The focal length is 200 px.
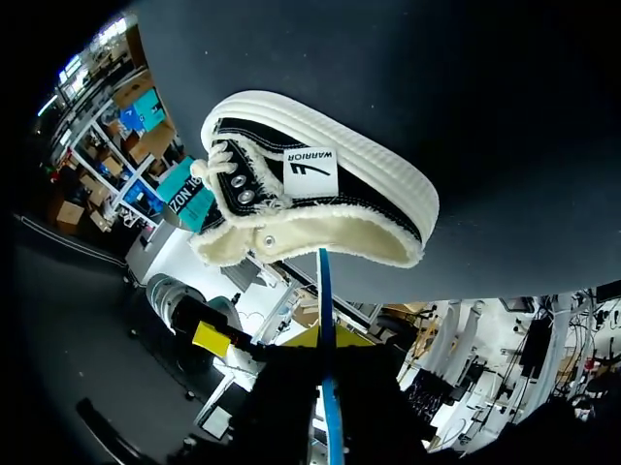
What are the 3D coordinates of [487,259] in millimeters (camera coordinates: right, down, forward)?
(148, 11, 140)

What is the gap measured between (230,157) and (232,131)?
0.028 m

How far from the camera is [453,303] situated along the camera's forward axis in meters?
1.598

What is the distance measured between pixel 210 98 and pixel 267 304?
3.153 metres

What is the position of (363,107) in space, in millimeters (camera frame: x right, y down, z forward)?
(26, -93, 110)

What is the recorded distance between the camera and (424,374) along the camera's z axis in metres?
1.311

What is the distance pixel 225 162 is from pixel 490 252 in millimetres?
235

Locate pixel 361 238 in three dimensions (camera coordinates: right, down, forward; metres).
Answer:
(0.033, -0.007, 0.175)

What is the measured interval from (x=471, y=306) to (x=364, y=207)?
199.7 centimetres

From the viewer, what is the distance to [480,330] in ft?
5.581

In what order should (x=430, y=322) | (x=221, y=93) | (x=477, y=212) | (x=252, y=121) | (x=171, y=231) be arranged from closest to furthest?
(x=477, y=212), (x=252, y=121), (x=221, y=93), (x=430, y=322), (x=171, y=231)

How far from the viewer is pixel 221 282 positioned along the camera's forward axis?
3095 mm

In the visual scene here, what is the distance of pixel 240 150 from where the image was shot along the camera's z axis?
141 mm

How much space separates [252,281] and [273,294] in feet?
1.249

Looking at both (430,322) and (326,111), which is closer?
(326,111)

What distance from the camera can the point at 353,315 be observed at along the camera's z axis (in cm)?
139.4

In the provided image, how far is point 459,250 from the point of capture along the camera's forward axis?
160mm

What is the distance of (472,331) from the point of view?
1.291m

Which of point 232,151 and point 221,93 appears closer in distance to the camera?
point 232,151

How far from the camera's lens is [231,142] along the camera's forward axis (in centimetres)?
14.6

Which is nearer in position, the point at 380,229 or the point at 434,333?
the point at 380,229

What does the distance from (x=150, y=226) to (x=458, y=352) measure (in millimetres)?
4593

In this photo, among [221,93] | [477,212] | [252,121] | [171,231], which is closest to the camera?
[477,212]
